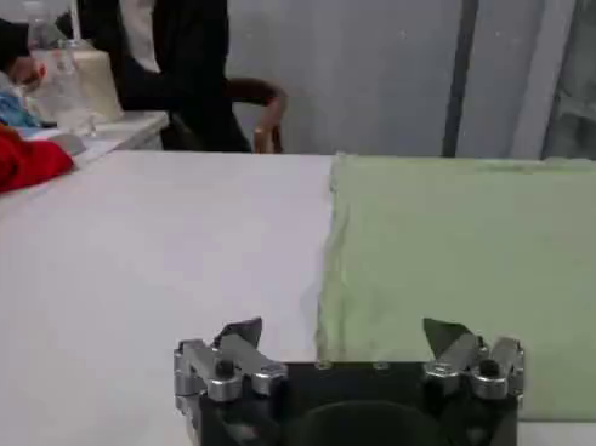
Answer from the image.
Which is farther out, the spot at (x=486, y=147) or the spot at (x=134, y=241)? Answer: The spot at (x=486, y=147)
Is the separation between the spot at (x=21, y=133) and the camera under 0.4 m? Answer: No
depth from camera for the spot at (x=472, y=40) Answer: Approximately 1.64 m
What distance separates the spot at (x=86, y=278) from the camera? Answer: Approximately 0.38 m
